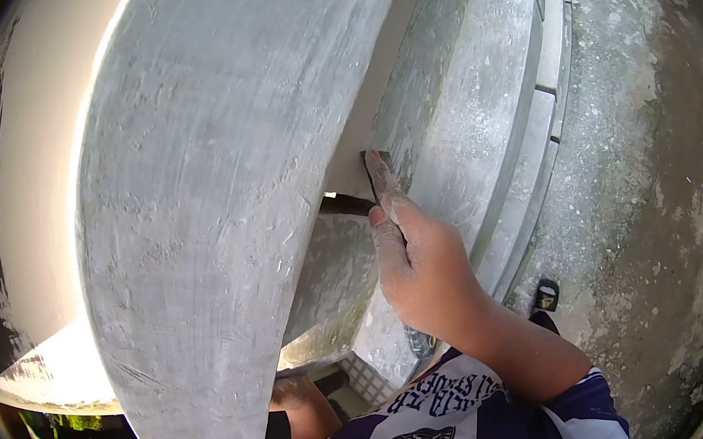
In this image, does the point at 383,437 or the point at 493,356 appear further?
the point at 383,437

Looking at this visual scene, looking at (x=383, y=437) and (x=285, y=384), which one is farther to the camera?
(x=285, y=384)

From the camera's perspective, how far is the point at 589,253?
82.4cm

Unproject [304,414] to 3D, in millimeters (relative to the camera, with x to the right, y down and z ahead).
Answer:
(-60, 235, 259)

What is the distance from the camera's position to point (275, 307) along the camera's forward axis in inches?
3.61

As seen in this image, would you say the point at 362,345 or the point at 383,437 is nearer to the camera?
the point at 383,437

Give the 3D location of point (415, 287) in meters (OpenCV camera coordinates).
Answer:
(0.043, 0.047, 0.175)

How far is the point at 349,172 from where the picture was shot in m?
0.224

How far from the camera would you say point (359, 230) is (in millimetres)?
251

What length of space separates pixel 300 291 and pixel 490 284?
403mm

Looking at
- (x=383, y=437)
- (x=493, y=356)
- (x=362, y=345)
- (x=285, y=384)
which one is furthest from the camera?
(x=362, y=345)

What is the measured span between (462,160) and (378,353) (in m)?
0.248

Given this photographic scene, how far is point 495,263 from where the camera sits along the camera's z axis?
1.520ft

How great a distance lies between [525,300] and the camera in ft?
3.384

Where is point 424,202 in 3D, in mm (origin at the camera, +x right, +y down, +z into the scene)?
(79, -19, 281)

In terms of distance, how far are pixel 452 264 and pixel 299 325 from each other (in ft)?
0.503

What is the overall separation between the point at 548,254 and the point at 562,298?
0.226 m

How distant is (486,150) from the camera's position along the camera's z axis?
237mm

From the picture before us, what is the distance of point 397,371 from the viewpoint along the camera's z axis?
0.283 meters

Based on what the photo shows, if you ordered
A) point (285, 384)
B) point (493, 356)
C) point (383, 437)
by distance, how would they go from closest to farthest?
point (493, 356) → point (383, 437) → point (285, 384)

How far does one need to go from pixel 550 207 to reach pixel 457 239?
44.17 inches

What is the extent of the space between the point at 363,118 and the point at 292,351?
0.231 m

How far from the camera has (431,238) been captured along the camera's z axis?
18.2 cm
